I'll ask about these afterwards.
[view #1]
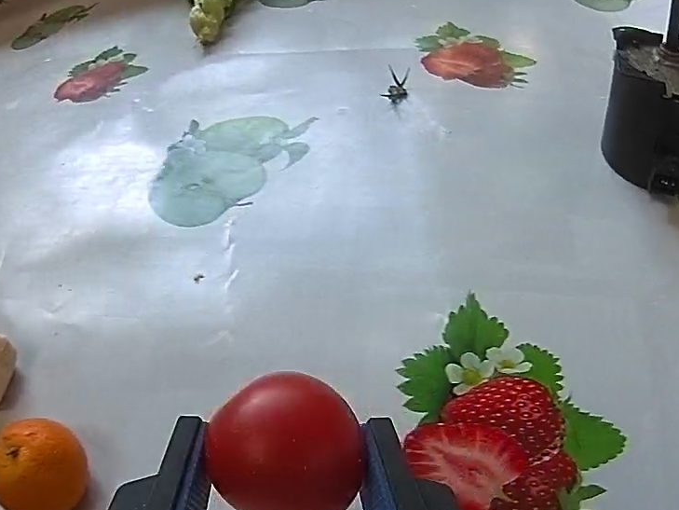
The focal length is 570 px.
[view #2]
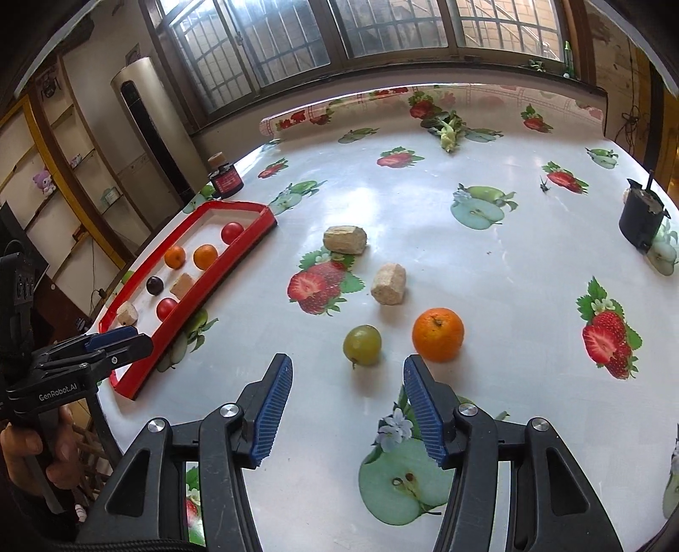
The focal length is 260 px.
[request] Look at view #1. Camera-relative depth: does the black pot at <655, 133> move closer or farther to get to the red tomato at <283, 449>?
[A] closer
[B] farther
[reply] [A] closer
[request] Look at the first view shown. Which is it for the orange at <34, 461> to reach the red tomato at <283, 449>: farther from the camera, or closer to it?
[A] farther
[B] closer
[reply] [B] closer
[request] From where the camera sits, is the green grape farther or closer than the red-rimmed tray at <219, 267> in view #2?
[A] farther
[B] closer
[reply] [B] closer
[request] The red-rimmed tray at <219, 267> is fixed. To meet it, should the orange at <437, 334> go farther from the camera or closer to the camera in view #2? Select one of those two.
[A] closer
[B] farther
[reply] [B] farther
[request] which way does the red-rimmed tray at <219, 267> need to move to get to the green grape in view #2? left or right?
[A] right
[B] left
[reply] [A] right
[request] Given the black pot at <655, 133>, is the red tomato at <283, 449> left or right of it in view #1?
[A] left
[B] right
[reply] [A] left
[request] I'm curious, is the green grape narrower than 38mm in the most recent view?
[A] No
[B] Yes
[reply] [B] Yes
